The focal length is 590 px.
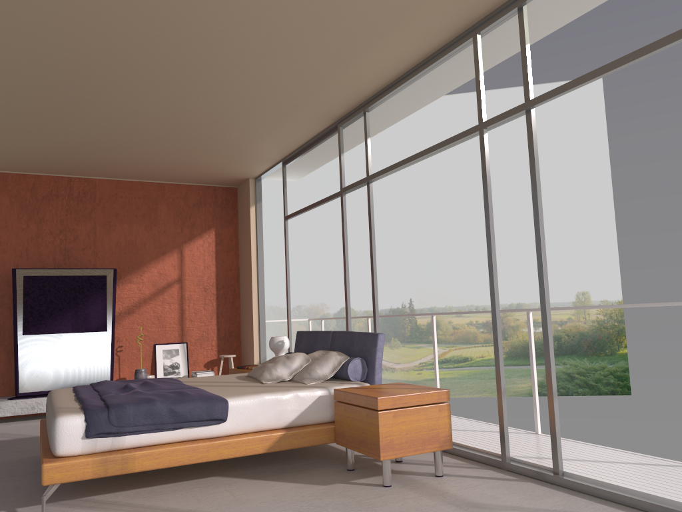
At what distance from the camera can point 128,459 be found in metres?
3.63

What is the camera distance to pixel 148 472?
14.3 ft

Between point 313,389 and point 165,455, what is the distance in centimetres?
112

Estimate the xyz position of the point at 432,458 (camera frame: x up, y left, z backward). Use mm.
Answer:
(-1514, -686, -4425)

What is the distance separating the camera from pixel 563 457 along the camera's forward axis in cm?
400

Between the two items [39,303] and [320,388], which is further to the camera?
[39,303]

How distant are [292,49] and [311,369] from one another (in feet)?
8.31

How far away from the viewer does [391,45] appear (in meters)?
4.58

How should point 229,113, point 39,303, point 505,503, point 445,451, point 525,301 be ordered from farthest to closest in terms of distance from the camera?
point 525,301 → point 39,303 → point 229,113 → point 445,451 → point 505,503

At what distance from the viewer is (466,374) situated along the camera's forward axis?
24.0m

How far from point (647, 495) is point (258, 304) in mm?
6029

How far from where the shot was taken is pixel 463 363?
24096mm

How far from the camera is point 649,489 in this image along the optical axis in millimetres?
3209

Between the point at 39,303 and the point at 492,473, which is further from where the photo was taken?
the point at 39,303

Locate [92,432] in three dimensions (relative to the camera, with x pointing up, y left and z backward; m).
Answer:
(-1.07, 1.51, -3.57)

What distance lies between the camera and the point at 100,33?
4206 mm

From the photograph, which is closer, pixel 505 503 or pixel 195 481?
pixel 505 503

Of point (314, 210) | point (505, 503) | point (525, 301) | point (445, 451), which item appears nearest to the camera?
point (505, 503)

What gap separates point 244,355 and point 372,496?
541 cm

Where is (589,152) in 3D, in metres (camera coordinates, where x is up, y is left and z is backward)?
(4.17, -10.02, -23.80)

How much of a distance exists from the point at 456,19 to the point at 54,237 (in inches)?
240

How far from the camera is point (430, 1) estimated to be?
13.0 ft

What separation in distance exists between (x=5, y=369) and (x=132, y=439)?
4.76m
